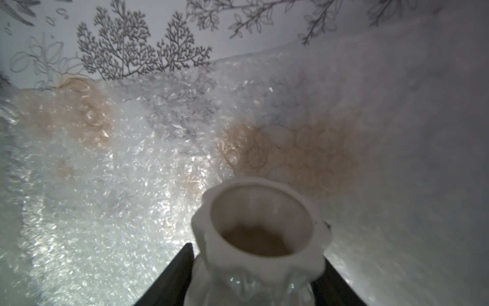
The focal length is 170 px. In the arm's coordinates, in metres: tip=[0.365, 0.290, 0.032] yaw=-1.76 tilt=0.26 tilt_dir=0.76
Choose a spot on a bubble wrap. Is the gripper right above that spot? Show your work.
Bubble wrap: pixel (112, 158)
Where the gripper would land: (253, 229)
Gap right in the picture ≈ -0.098 m
Gap up in the picture ≈ 0.038 m
Picture right, in the arm's axes = (cos(yaw), sin(yaw)) = (cos(-1.76), sin(-1.76)) = (-0.188, -0.982)
Picture up, in the arm's axes = (-sin(yaw), cos(yaw)) = (0.982, -0.188)
Move = gap right × picture right + gap up × picture up = -0.098 × (-0.188, -0.982) + 0.038 × (0.982, -0.188) = (0.056, 0.089) m
Target = tip + move = (0.365, 0.290) + (0.056, 0.089) = (0.421, 0.379) m
Length of the move = √(0.056² + 0.089²) = 0.105 m
Lined up (within 0.02 m)? 0.105 ≥ 0.02, so no
